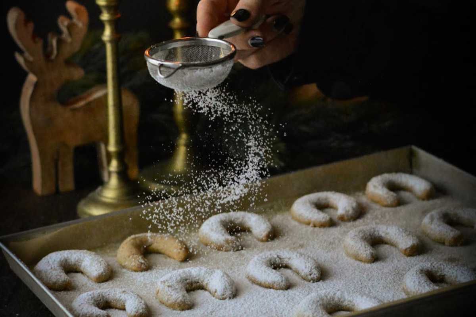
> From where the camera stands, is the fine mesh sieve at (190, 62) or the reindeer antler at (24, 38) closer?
Closer: the fine mesh sieve
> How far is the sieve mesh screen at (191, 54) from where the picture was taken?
Around 87.5 cm.
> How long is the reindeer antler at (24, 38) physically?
Roughly 7.0 cm.
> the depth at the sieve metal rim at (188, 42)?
About 86.6 cm from the camera.
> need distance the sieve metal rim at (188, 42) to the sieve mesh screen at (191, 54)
Just about 1.2 cm.
